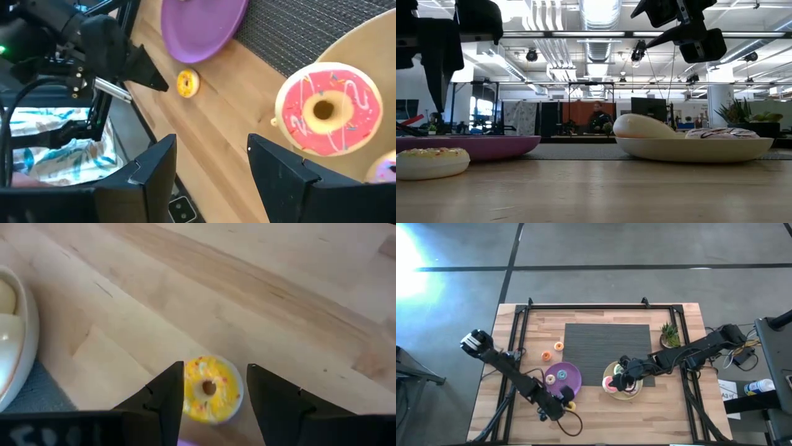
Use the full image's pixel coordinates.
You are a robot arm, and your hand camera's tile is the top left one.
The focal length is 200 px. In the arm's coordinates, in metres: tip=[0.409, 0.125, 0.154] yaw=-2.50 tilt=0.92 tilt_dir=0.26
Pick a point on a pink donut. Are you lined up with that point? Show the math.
Pink donut: pixel (328, 111)
Spot straight below the gripper: (302, 128)
Offset right in the picture ≈ 0.015 m
Offset up in the picture ≈ 0.015 m
Picture right, in the arm's axes = (cos(yaw), sin(yaw)) = (cos(-2.50), sin(-2.50)) = (-0.801, -0.598)
Picture up, in the arm's axes = (-sin(yaw), cos(yaw)) = (0.598, -0.801)
Move = offset right × picture right + offset up × picture up = 0.015 × (-0.801, -0.598) + 0.015 × (0.598, -0.801) = (-0.003, -0.021) m
New position = tip + move = (0.409, 0.125) + (-0.003, -0.021) = (0.406, 0.104) m
Length of the move = √((-0.003)² + (-0.021)²) = 0.021 m
Lined up (within 0.02 m)? 0.021 ≥ 0.02, so no
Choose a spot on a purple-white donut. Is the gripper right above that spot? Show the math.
Purple-white donut: pixel (385, 168)
Spot straight below the gripper: (302, 128)
Offset right in the picture ≈ 0.051 m
Offset up in the picture ≈ -0.028 m
Picture right, in the arm's axes = (cos(yaw), sin(yaw)) = (cos(-2.50), sin(-2.50)) = (-0.801, -0.598)
Picture up, in the arm's axes = (-sin(yaw), cos(yaw)) = (0.598, -0.801)
Move = offset right × picture right + offset up × picture up = 0.051 × (-0.801, -0.598) + (-0.028) × (0.598, -0.801) = (-0.058, -0.008) m
New position = tip + move = (0.409, 0.125) + (-0.058, -0.008) = (0.351, 0.117) m
Length of the move = √((-0.058)² + (-0.008)²) = 0.059 m
Lined up (within 0.02 m)? 0.059 ≥ 0.02, so no
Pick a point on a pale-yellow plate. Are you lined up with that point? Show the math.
Pale-yellow plate: pixel (365, 37)
Spot straight below the gripper: (302, 128)
Offset right in the picture ≈ 0.034 m
Offset up in the picture ≈ 0.078 m
Picture right, in the arm's axes = (cos(yaw), sin(yaw)) = (cos(-2.50), sin(-2.50)) = (-0.801, -0.598)
Picture up, in the arm's axes = (-sin(yaw), cos(yaw)) = (0.598, -0.801)
Move = offset right × picture right + offset up × picture up = 0.034 × (-0.801, -0.598) + 0.078 × (0.598, -0.801) = (0.019, -0.083) m
New position = tip + move = (0.409, 0.125) + (0.019, -0.083) = (0.428, 0.042) m
Length of the move = √(0.019² + (-0.083)²) = 0.085 m
Lined up (within 0.02 m)? 0.085 ≥ 0.02, so no
